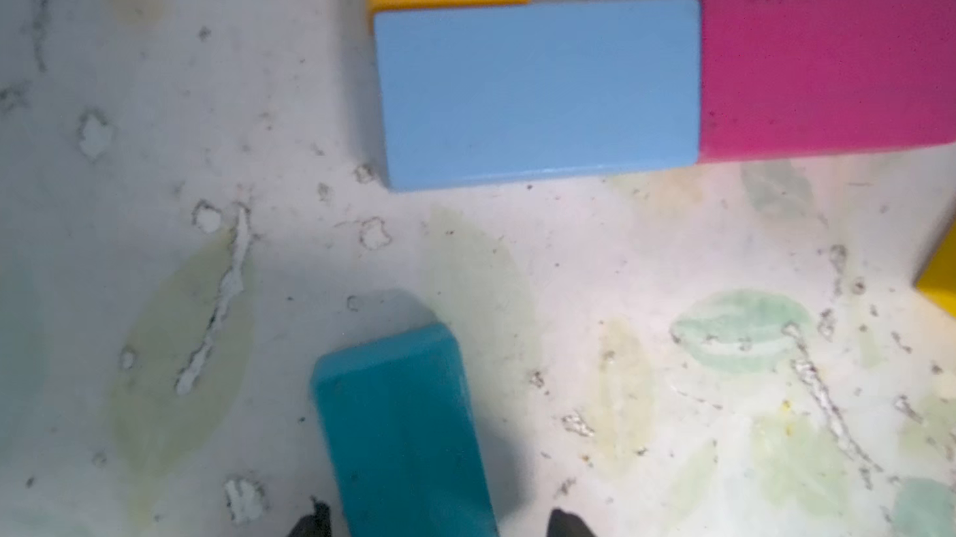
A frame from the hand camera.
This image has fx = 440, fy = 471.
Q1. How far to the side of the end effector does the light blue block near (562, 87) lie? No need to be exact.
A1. My estimate is 2 centimeters to the right.

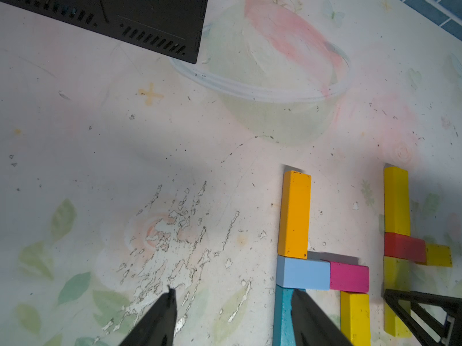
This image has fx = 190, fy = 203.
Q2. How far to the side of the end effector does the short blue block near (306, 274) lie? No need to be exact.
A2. My estimate is 8 centimeters to the right.

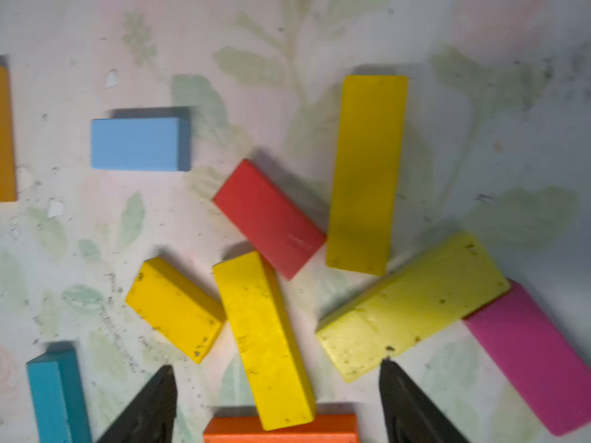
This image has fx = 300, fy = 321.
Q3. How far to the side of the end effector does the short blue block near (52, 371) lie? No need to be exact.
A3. My estimate is 15 centimeters to the left.

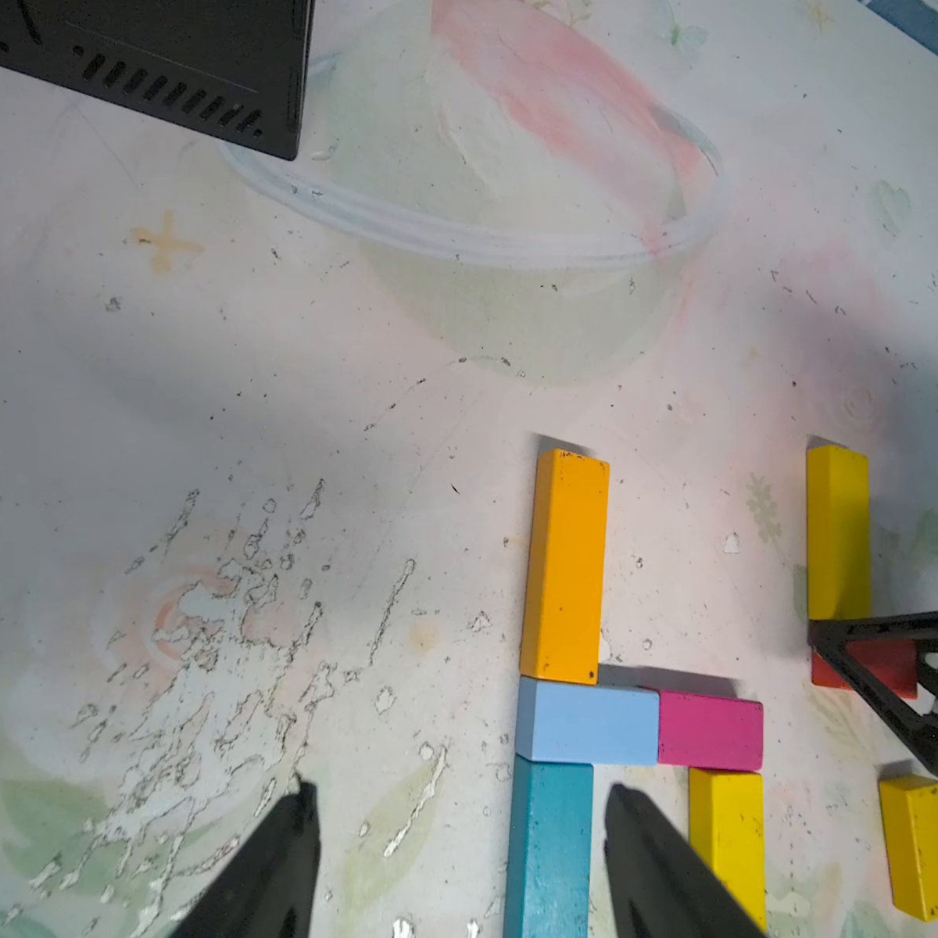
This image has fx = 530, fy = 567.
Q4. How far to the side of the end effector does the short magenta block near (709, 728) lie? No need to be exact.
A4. My estimate is 11 centimeters to the right.

